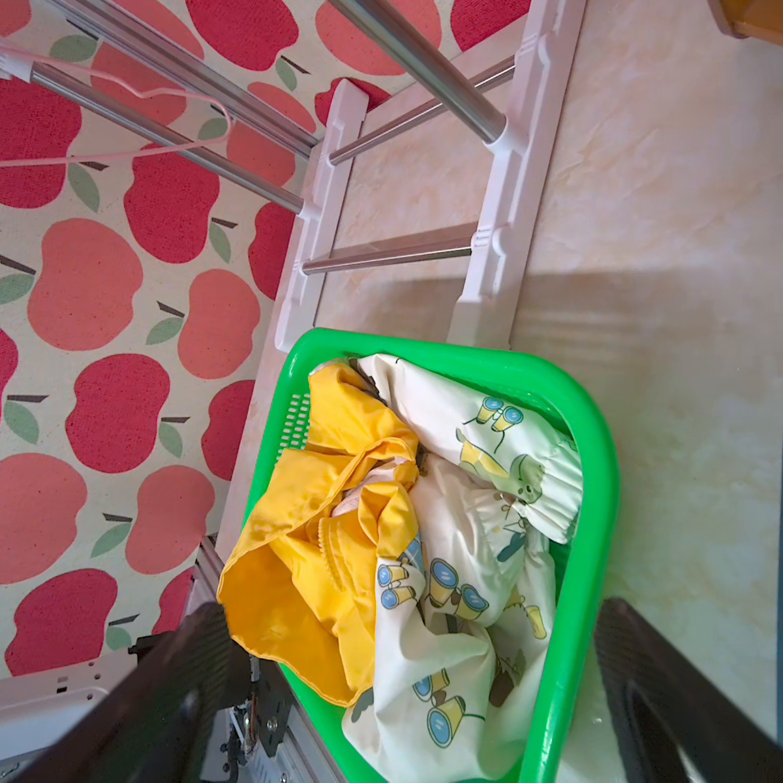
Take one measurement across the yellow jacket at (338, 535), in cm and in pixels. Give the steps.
Real span ~ 20.7 cm
Endpoints: (282, 661), (393, 413)
Apparent span = sqrt((393 - 282)**2 + (661 - 413)**2) = 272 px
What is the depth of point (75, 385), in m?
0.684
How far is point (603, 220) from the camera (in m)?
0.333
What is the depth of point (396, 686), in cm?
23.7
